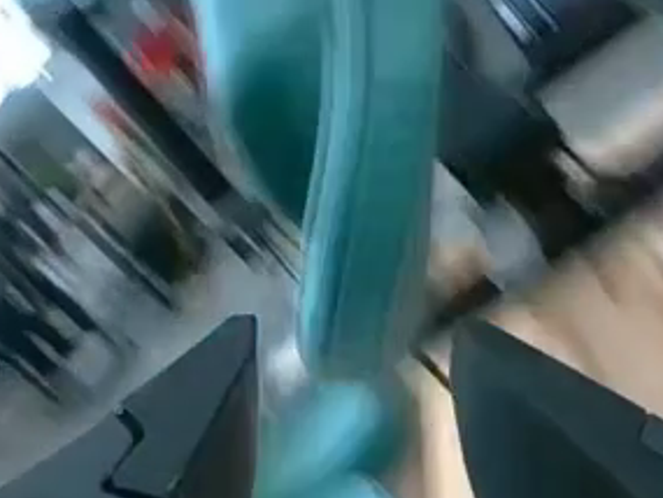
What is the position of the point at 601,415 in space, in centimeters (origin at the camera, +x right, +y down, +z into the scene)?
(2.6, 1.6, 7.6)

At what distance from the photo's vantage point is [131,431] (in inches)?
2.76

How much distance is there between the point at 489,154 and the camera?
0.644 meters

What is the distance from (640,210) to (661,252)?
0.069 meters

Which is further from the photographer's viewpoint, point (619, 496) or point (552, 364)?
point (552, 364)

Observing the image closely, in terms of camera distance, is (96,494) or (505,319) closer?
(96,494)

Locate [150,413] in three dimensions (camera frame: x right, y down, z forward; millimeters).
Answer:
(-18, 16, 74)

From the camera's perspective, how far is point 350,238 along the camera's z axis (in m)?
0.111

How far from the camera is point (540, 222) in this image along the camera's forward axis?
0.683 meters

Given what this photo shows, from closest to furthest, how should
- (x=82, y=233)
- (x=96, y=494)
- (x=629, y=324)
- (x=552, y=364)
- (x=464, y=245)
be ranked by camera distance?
(x=96, y=494) < (x=552, y=364) < (x=629, y=324) < (x=464, y=245) < (x=82, y=233)

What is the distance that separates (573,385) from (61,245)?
4268 mm

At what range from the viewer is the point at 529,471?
82 millimetres

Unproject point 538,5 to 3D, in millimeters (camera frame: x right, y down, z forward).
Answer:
(263, -310, 962)

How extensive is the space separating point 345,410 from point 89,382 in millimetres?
4155

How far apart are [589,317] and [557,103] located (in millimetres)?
376

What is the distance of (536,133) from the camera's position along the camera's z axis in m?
0.650

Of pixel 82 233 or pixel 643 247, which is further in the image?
pixel 82 233

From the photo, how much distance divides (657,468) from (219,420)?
0.039 meters

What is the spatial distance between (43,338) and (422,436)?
13.584ft

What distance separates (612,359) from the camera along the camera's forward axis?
55.9cm

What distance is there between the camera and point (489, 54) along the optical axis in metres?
0.992

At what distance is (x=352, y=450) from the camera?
0.385 m

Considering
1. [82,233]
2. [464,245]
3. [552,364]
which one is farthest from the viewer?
[82,233]
